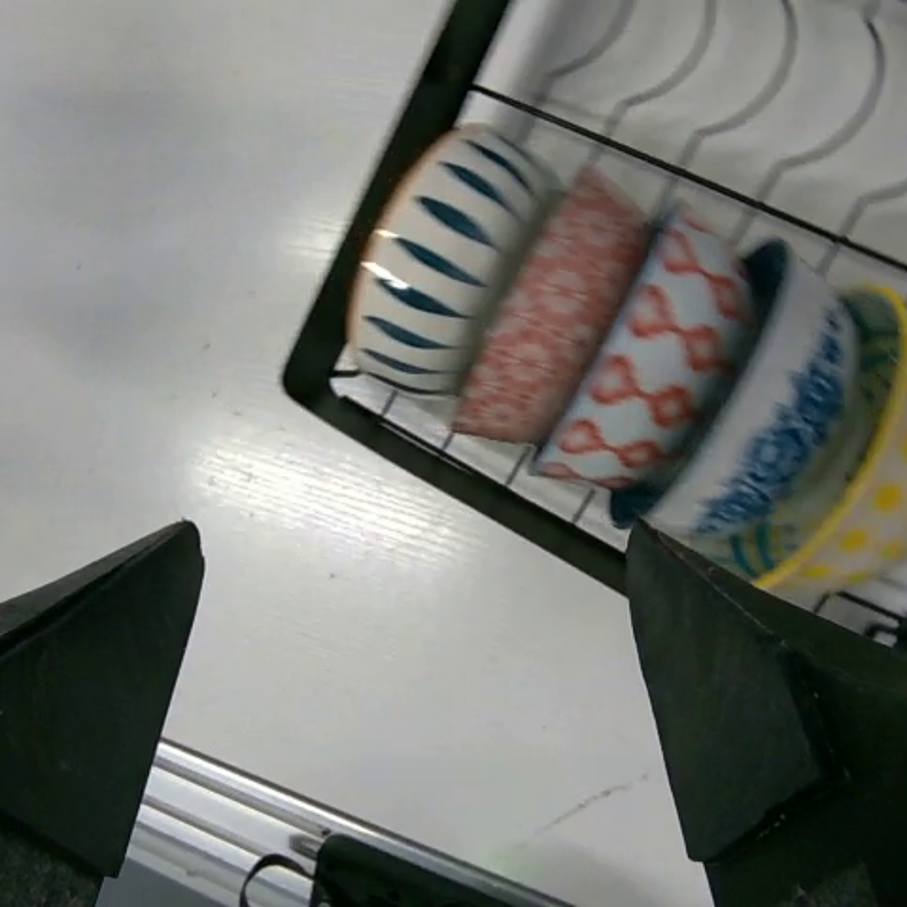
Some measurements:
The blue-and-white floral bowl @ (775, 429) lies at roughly 22.4 cm from the camera.
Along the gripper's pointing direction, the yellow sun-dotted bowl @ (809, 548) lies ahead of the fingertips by 3.9 cm.
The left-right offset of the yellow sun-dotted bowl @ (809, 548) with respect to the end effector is 11.7 cm right.
